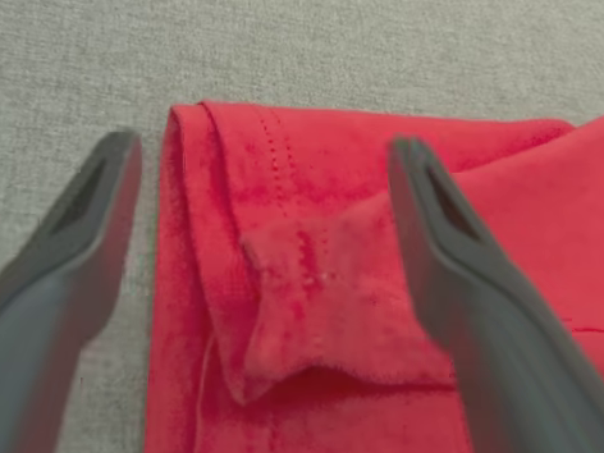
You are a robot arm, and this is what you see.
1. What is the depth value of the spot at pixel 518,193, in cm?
17.9 centimeters.
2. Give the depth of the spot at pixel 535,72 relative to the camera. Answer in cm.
Looks like 24.2 centimeters.
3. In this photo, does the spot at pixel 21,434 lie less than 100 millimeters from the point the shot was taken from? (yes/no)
Yes
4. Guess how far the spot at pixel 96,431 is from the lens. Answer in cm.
It's 13.2 centimeters away.
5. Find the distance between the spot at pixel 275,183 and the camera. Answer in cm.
Depth: 15.3 centimeters.
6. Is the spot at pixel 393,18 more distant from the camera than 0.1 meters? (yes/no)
Yes
